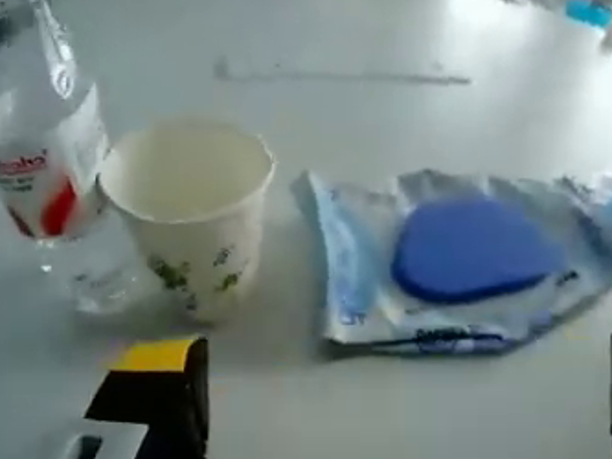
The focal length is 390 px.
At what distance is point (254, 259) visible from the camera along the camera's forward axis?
0.598 ft

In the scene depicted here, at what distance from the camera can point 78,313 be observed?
0.625ft

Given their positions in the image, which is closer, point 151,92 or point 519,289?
point 519,289

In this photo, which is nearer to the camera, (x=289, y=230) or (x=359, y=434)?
(x=359, y=434)

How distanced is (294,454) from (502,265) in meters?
0.16

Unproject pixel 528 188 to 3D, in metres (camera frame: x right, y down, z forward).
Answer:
(0.169, -0.029, 0.263)

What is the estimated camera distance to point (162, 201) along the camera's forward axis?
183 millimetres

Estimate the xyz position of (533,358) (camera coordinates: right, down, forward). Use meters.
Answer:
(0.119, 0.076, 0.180)

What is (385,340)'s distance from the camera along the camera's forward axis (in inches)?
7.26

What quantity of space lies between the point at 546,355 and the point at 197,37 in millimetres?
511

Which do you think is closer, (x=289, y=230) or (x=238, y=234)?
(x=238, y=234)

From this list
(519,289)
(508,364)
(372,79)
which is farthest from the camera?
(372,79)

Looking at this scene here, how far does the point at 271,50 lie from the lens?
1.430 feet

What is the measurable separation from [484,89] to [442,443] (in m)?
0.40

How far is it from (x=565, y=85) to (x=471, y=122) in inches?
10.43

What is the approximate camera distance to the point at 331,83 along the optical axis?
38.3 centimetres

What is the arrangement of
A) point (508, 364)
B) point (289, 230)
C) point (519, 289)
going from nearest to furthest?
point (508, 364), point (519, 289), point (289, 230)

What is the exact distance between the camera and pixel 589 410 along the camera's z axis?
153 mm

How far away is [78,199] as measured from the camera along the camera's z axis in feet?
0.45

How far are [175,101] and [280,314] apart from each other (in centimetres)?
24.0

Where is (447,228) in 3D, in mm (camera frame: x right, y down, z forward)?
(87, 0, 229)

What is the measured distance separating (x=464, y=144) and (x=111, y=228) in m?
0.29

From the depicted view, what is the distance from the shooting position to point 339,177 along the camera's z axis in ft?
0.92
